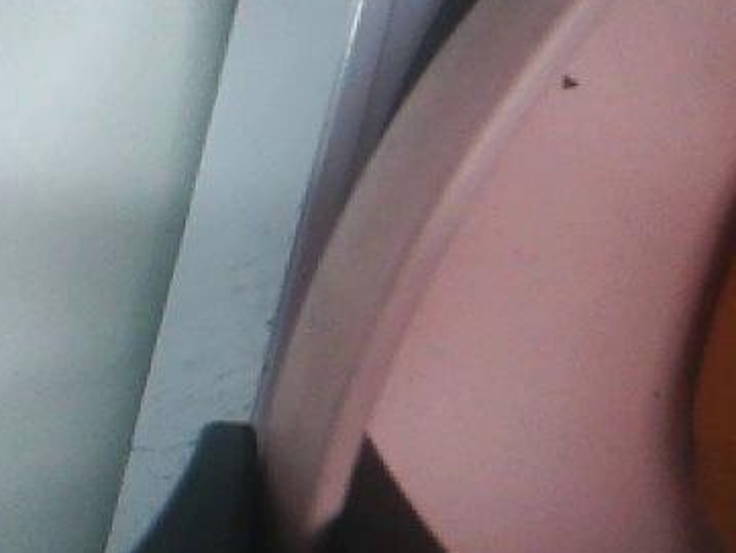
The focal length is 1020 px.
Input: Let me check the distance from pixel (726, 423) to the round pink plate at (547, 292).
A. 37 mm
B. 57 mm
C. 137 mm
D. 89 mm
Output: A. 37 mm
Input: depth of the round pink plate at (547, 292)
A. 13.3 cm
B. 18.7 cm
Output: A. 13.3 cm
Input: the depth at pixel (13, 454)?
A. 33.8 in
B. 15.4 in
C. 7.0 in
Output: C. 7.0 in
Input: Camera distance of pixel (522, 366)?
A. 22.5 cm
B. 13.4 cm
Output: B. 13.4 cm
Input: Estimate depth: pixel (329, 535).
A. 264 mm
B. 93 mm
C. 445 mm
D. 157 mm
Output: B. 93 mm
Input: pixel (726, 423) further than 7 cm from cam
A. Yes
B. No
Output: A. Yes
